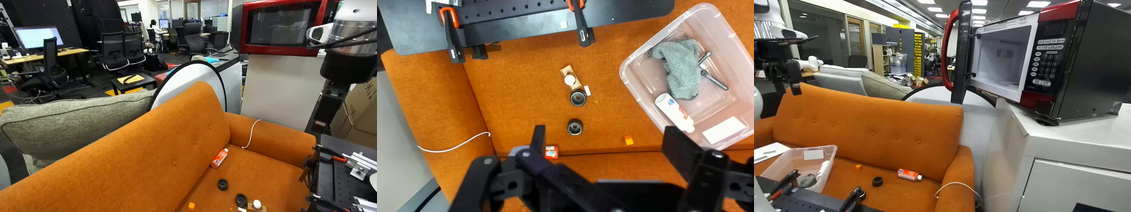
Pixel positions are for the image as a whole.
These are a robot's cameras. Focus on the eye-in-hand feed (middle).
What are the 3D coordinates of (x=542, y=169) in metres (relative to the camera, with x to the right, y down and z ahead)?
(-0.010, 0.028, 0.097)

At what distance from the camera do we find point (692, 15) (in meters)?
0.586

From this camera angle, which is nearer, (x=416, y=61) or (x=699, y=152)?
(x=699, y=152)

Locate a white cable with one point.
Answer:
[456,146]

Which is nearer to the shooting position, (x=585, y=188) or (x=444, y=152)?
(x=585, y=188)

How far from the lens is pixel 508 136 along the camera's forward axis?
35.66 inches

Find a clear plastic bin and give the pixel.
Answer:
[643,107]

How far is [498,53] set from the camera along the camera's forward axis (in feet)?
2.547

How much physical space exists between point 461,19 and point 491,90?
411 mm

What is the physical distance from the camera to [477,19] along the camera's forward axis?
0.439 meters

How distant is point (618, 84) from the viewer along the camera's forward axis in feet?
2.514

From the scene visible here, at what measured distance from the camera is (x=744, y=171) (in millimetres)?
110

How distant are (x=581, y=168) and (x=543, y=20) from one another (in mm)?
586

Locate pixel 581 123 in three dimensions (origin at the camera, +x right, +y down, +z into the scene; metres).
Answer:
(0.060, 0.065, 0.835)

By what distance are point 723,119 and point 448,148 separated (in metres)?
0.981

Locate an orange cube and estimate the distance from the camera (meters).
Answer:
(628, 140), 0.830 meters

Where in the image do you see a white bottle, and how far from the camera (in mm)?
[672,111], 717 mm

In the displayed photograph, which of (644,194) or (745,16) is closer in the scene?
(644,194)

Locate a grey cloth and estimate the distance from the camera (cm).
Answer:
(680,67), 65.5 cm

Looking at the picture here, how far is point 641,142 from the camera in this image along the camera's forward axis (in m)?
0.842

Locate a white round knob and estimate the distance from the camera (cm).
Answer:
(570, 80), 74.3 cm

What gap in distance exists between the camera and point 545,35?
0.737 metres

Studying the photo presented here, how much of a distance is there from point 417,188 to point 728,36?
117.6 cm
